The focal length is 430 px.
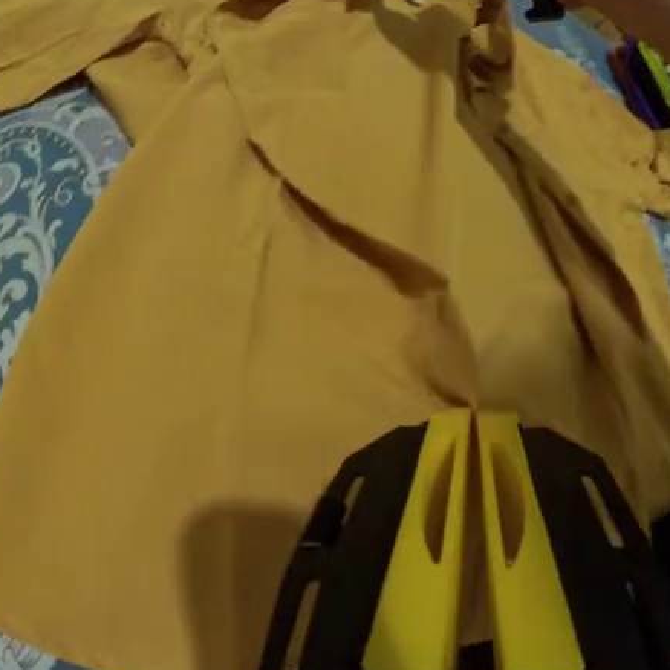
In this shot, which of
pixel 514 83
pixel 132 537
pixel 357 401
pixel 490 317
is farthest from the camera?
pixel 514 83

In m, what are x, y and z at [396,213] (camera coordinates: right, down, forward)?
(0.044, -0.095, 0.336)

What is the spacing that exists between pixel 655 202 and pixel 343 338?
58.7 centimetres

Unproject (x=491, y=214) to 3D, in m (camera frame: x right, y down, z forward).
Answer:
(0.137, -0.116, 0.380)

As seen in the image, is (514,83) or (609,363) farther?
(514,83)

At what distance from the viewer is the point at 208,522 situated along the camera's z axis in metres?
0.213

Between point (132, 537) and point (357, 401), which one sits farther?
point (357, 401)

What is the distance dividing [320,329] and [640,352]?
303mm

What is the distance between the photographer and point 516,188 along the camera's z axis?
1.366 feet

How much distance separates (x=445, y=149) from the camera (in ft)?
1.280

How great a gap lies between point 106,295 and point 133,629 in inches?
6.86

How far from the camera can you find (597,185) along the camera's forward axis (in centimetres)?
47.5

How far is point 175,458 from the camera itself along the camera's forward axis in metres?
0.221

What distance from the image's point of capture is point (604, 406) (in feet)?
1.107

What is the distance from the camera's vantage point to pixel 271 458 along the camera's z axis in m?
0.236

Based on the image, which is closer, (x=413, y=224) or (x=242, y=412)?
(x=242, y=412)

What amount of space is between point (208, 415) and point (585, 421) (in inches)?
11.86

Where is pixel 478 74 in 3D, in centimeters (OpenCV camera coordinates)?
(14.7, -32.7, 47.2)

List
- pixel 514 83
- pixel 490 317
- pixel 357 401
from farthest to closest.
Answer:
pixel 514 83
pixel 490 317
pixel 357 401

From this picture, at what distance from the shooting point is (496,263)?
1.174 feet

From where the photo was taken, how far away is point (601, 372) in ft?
1.139

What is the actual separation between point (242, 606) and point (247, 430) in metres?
0.094

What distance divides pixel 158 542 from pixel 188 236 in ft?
0.573
